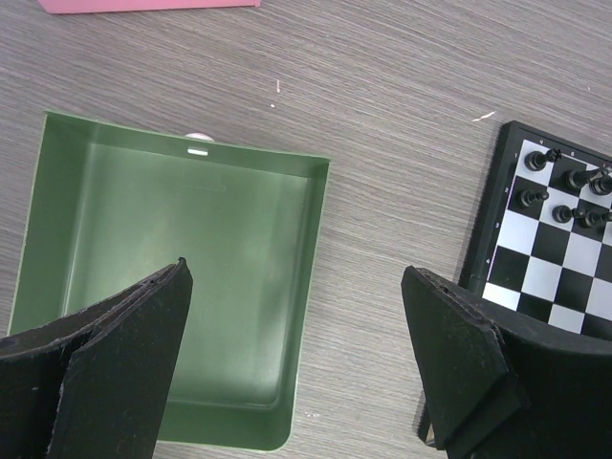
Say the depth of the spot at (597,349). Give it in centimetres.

6.6 centimetres.

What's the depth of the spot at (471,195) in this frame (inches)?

13.0 inches.

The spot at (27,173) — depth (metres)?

0.285 metres.

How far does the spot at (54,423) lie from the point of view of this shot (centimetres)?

6.7 centimetres.

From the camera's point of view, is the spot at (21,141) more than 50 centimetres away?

No.

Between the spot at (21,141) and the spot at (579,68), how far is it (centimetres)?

48.7 centimetres.

